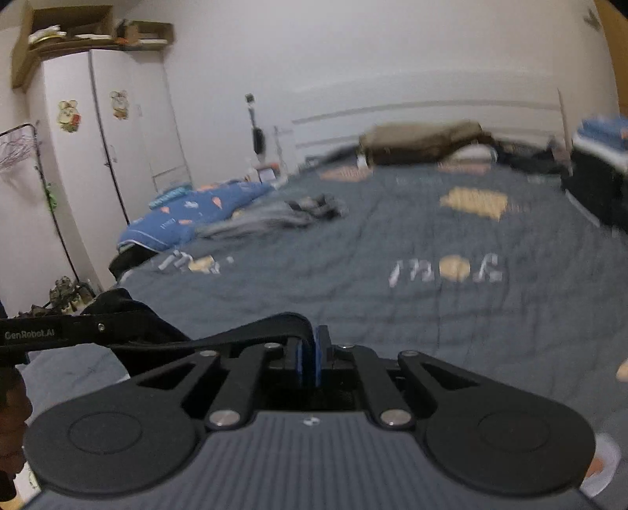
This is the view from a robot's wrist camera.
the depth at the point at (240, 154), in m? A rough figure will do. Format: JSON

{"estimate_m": 2.09}

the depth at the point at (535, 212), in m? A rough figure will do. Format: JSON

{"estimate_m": 0.58}

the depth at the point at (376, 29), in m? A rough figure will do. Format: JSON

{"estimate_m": 1.29}

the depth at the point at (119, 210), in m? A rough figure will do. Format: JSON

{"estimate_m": 1.73}

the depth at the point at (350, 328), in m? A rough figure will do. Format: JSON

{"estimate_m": 0.37}

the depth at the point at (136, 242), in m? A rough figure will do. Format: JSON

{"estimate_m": 0.92}

